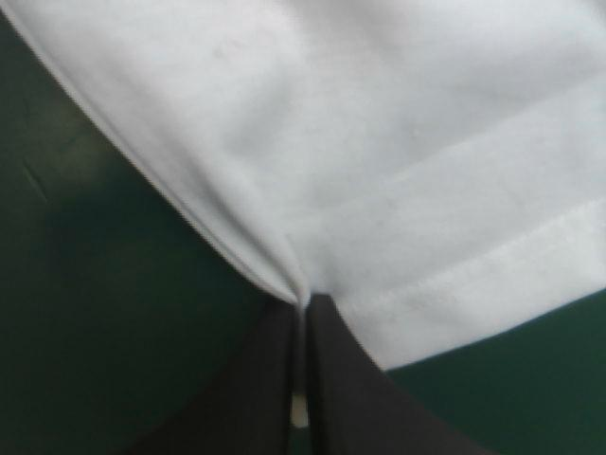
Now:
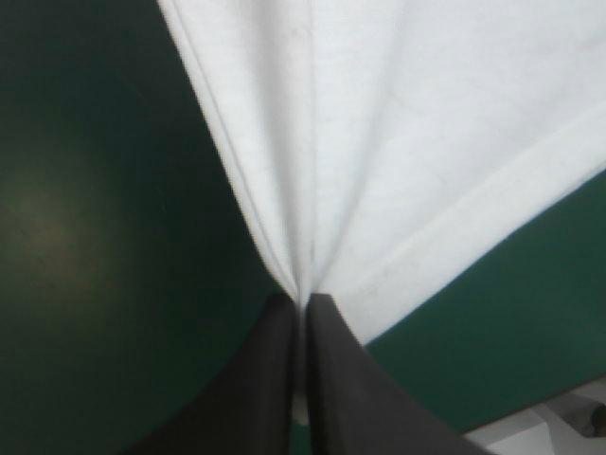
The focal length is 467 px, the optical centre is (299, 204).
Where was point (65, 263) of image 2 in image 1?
out of view
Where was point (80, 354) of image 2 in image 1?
out of view
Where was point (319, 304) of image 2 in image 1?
on the gripper
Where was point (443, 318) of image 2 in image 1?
[585, 320]
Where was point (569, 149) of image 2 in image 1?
out of view
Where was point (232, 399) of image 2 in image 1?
on the gripper
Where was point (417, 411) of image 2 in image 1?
on the gripper
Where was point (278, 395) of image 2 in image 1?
on the gripper
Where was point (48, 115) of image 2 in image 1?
out of view
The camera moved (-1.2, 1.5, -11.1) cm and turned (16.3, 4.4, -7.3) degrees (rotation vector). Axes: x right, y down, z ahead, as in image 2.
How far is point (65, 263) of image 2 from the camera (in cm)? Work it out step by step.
In image 1: out of view, so can't triangulate
Estimated depth ≈ 19.1 cm
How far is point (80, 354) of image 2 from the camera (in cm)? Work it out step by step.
In image 1: out of view, so can't triangulate
Estimated depth ≈ 19.8 cm
